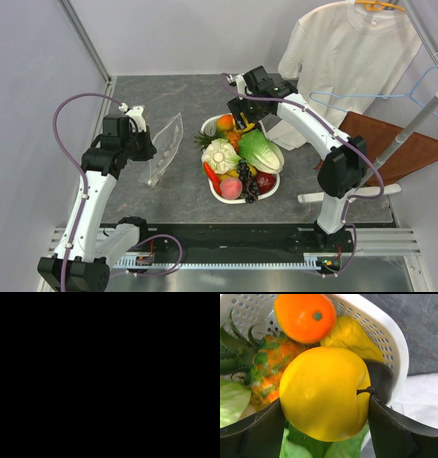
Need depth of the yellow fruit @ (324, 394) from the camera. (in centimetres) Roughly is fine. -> Close to 11cm.
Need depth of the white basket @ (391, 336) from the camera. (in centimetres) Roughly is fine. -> Close to 18cm.
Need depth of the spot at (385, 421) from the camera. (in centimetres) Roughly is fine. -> Close to 10cm.
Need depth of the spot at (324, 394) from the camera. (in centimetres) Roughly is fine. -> Close to 11cm.
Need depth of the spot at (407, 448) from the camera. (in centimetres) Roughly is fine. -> Close to 7cm.
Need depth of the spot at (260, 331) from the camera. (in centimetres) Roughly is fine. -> Close to 24cm.
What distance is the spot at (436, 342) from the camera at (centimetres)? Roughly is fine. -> Looks like 26cm.
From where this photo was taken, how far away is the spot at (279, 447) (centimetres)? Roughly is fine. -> The spot at (279, 447) sits about 12cm away.
